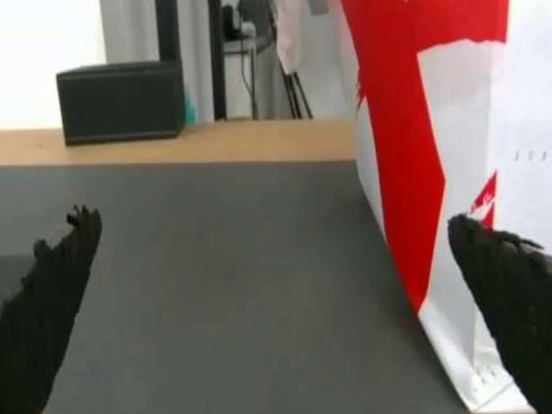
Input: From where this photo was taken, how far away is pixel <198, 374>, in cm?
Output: Maybe 24.8cm.
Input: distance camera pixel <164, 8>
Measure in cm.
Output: The camera is 92.0cm from pixel <164, 8>.
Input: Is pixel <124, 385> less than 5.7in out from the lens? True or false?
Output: False.
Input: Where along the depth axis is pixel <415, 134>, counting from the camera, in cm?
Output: Its depth is about 22.5cm.
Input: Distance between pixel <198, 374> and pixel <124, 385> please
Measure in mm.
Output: Straight line: 44mm.
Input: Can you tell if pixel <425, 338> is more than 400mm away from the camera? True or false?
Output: False.
